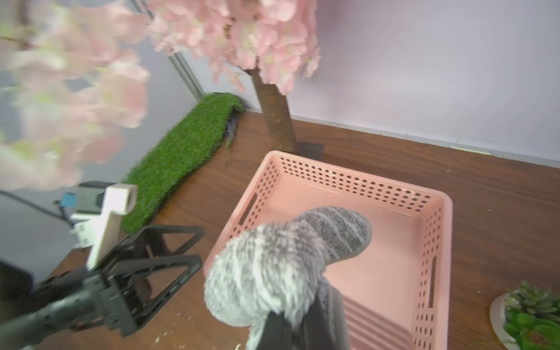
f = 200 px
Prompt: More than 200 mm between the camera and the surface at (222, 233)?
Response: Yes.

Prompt: Could you work out the distance between the surface at (241, 177) and the surface at (506, 334)? Use mm. Number only.
Response: 530

Prompt: What's the depth of the surface at (367, 19) in this frame? Use mm. Number only.
Response: 347

Prompt: The surface at (241, 177) is how far from the camera? Use mm. Number only.
Response: 531

Prompt: Depth check: which is nearer the camera, the surface at (241, 129) or the surface at (374, 51)?
Response: surface at (374, 51)

Prompt: For this image, determine the depth of the surface at (469, 285). Use mm. Number only.
Response: 311

Prompt: how far between the surface at (367, 19) and the surface at (222, 233)
Use mm. Number only.
Response: 444

